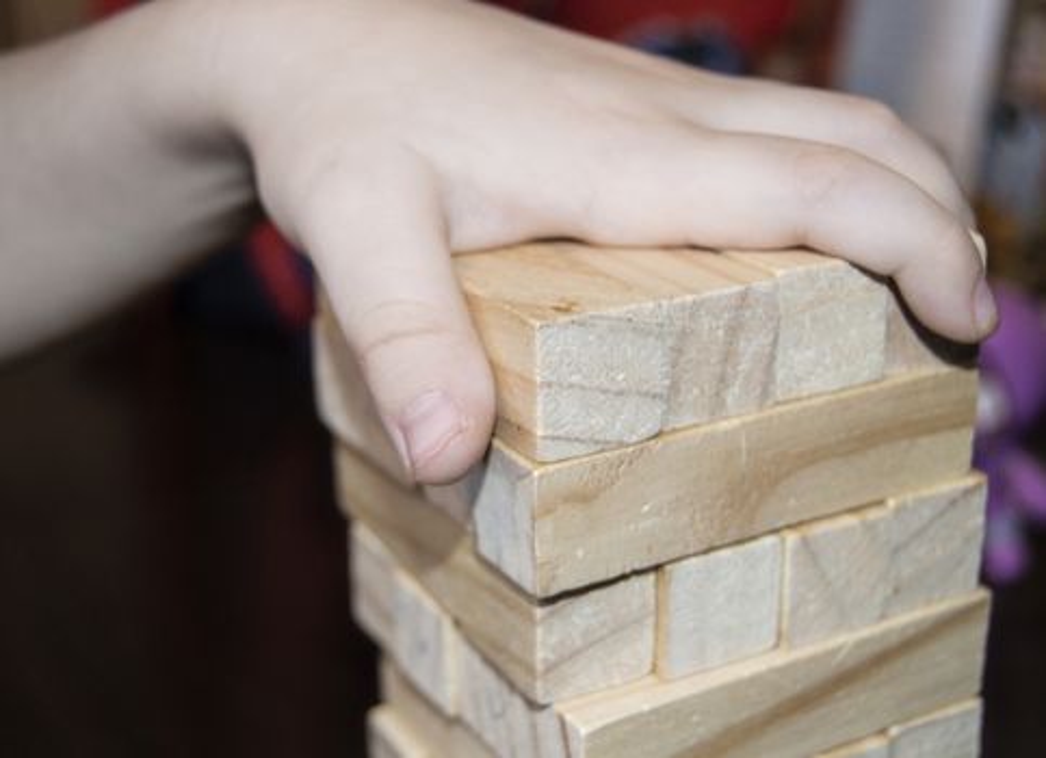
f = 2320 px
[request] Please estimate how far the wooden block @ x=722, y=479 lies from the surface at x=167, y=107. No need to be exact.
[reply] 4 inches
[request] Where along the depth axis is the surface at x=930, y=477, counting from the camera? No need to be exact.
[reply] 13 inches
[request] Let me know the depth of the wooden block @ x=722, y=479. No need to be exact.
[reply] 12 inches
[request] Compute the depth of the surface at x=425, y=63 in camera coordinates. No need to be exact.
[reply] 13 inches
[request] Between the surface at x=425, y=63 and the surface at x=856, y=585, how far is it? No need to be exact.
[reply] 4 inches
